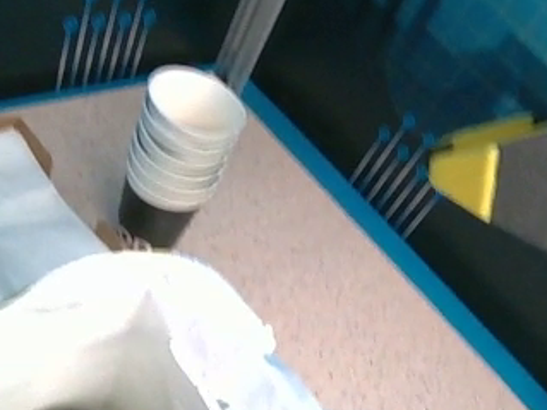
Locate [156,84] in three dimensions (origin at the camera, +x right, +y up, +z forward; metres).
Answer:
(-0.100, 0.102, 0.596)

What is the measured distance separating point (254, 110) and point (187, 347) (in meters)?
0.656

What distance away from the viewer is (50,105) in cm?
80.8

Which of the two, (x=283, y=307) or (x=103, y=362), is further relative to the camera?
(x=283, y=307)

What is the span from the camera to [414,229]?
0.903 m

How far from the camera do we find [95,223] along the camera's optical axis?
0.709 meters

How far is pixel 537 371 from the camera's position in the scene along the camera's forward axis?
2.705 ft

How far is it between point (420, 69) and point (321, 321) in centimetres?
33.8

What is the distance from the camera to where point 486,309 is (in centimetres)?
85.4

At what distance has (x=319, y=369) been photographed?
27.34 inches

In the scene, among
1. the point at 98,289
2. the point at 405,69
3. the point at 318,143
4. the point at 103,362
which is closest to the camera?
the point at 98,289

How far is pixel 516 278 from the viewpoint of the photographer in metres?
0.814

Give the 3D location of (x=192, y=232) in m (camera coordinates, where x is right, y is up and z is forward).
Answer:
(-0.089, -0.032, 0.759)

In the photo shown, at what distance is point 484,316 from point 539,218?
0.590 meters

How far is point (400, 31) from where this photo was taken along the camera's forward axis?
2.764ft

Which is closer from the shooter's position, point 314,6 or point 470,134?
point 470,134

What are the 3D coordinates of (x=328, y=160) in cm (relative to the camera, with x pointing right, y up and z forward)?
(8.0, 6.3, 97.4)

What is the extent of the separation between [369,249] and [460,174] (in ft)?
1.804

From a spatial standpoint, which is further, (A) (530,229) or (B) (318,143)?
(B) (318,143)

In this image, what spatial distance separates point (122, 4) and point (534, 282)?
1.953ft

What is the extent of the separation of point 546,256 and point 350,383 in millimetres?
291

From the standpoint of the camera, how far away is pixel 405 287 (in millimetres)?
840

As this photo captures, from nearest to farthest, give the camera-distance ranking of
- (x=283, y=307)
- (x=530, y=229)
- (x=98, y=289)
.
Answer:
(x=530, y=229)
(x=98, y=289)
(x=283, y=307)
